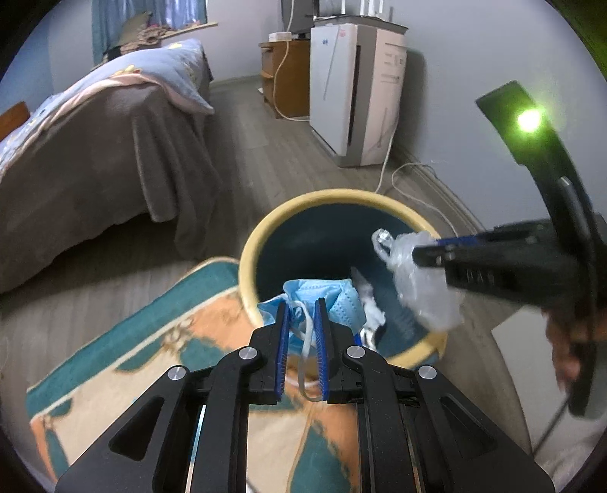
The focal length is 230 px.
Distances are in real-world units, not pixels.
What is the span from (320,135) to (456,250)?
981 millimetres

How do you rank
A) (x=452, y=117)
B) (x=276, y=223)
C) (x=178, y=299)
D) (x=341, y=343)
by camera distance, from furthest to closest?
(x=452, y=117) > (x=276, y=223) > (x=178, y=299) > (x=341, y=343)

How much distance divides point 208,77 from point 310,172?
139.1cm

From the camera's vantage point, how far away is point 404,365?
18.0cm

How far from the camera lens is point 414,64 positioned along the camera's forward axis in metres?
0.576

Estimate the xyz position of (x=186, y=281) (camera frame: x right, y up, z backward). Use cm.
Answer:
(-14.7, -3.9, -26.3)

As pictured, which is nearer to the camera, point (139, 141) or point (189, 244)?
point (139, 141)

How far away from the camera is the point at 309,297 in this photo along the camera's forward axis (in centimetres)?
13.4

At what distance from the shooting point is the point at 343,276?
17.82 inches

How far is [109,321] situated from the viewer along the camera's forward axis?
0.448m

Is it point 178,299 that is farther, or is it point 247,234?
point 247,234

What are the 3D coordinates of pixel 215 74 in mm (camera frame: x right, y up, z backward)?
(-1047, 2089, -2044)

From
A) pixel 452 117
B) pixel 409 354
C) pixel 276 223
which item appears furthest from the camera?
pixel 452 117

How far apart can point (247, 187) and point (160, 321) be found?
63.3cm

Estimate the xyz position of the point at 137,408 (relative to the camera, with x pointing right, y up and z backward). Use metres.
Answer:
(-0.048, -0.046, -0.043)

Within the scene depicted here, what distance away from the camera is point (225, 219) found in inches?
26.83

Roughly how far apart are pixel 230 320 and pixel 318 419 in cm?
13.8

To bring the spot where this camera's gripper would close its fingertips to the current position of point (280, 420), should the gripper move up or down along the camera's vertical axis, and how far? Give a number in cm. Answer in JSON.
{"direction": "down", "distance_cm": 12.2}

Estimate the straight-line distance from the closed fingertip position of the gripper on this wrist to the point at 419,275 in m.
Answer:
0.108

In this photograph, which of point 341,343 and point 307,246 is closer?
point 341,343

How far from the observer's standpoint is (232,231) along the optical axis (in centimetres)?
64.8

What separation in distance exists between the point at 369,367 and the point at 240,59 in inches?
121.65

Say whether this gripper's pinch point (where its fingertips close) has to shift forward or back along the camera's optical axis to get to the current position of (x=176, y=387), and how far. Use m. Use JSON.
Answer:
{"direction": "back", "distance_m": 0.076}

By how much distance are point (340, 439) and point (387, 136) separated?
3.058 feet

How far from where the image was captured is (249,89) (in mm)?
1847

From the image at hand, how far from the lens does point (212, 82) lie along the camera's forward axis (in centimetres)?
211.2

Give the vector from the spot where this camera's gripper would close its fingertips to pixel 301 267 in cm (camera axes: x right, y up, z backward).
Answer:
(-0.3, 0.6, -25.1)
